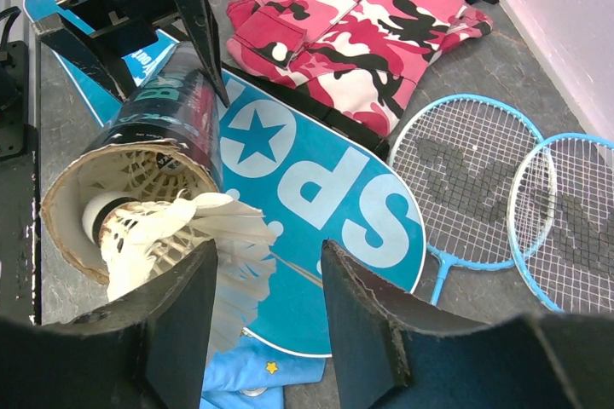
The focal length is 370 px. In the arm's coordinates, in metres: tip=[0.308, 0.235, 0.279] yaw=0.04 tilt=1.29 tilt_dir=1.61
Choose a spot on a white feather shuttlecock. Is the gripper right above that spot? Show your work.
White feather shuttlecock: at (147, 233)
Going straight down, the gripper lands at: (269, 316)
Gap right in the picture ≈ -0.044 m
Gap up in the picture ≈ 0.000 m
Picture right, in the arm's axes = (cos(yaw), sin(yaw)) = (cos(0.04), sin(0.04)) = (0.999, 0.040)
Picture up, in the arm's axes = (-sin(yaw), cos(yaw)) = (-0.040, 0.999)
Move = gap right × picture right + gap up × picture up = -0.044 × (0.999, 0.040) + 0.000 × (-0.040, 0.999) = (-0.044, -0.002) m
New position = tip + move = (0.308, 0.235) + (-0.044, -0.002) = (0.264, 0.233) m
Distance to move = √((-0.044)² + (-0.002)²) = 0.044 m
Lined up (within 0.02 m)? 0.044 ≥ 0.02, so no
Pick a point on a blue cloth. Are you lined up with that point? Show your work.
Blue cloth: at (252, 366)
Going straight down, the gripper lands at: (269, 316)
Gap right in the picture ≈ -0.017 m
Gap up in the picture ≈ -0.047 m
Picture right, in the arm's axes = (cos(yaw), sin(yaw)) = (cos(0.04), sin(0.04)) = (0.999, 0.040)
Picture up, in the arm's axes = (-sin(yaw), cos(yaw)) = (-0.040, 0.999)
Move = gap right × picture right + gap up × picture up = -0.017 × (0.999, 0.040) + (-0.047) × (-0.040, 0.999) = (-0.015, -0.048) m
New position = tip + move = (0.308, 0.235) + (-0.015, -0.048) = (0.293, 0.187) m
Distance to move = √((-0.015)² + (-0.048)²) = 0.050 m
Lined up (within 0.02 m)? 0.050 ≥ 0.02, so no
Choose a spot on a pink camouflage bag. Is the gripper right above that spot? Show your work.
Pink camouflage bag: at (348, 50)
Going straight down, the gripper lands at: (269, 316)
Gap right in the picture ≈ 0.105 m
Gap up in the picture ≈ 0.342 m
Picture right, in the arm's axes = (cos(yaw), sin(yaw)) = (cos(0.04), sin(0.04)) = (0.999, 0.040)
Picture up, in the arm's axes = (-sin(yaw), cos(yaw)) = (-0.040, 0.999)
Move = gap right × picture right + gap up × picture up = 0.105 × (0.999, 0.040) + 0.342 × (-0.040, 0.999) = (0.091, 0.346) m
New position = tip + move = (0.308, 0.235) + (0.091, 0.346) = (0.399, 0.581) m
Distance to move = √(0.091² + 0.346²) = 0.358 m
Lined up (within 0.02 m)? 0.358 ≥ 0.02, so no
